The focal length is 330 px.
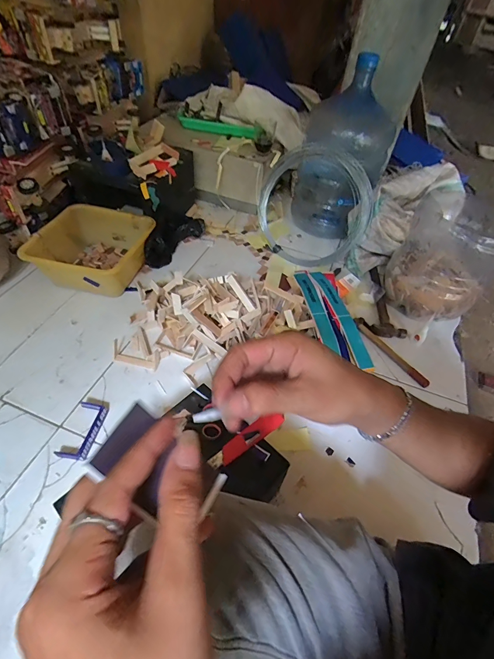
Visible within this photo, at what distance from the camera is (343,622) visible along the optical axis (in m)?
0.314

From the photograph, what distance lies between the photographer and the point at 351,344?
82.5 centimetres

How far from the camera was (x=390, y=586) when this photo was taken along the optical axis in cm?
36.6

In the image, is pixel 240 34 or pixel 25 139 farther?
pixel 240 34

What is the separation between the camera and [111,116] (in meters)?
1.153

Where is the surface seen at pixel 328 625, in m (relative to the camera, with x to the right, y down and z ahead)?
(0.076, 0.276, 0.305)

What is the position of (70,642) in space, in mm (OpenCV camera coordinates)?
(-64, 114, 119)

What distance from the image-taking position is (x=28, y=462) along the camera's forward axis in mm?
606

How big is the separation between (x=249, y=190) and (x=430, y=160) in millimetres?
932

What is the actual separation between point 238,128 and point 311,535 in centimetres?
114.4

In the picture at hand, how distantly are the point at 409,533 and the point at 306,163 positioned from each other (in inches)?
37.66

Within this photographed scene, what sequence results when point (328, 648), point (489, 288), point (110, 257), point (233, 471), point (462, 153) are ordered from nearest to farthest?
point (328, 648)
point (233, 471)
point (110, 257)
point (489, 288)
point (462, 153)

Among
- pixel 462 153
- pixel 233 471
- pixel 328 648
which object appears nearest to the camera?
pixel 328 648

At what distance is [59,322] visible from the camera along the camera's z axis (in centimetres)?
82.3

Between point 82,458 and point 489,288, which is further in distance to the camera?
point 489,288

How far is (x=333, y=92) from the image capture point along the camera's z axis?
154.5 cm

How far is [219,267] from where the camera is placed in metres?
1.004

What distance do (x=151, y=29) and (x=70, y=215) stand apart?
0.758 metres

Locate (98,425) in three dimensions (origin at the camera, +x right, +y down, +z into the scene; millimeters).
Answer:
(-293, 188, 648)

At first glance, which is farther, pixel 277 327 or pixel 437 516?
pixel 277 327

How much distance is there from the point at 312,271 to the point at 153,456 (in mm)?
908

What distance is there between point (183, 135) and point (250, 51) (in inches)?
25.35

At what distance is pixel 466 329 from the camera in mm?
1070
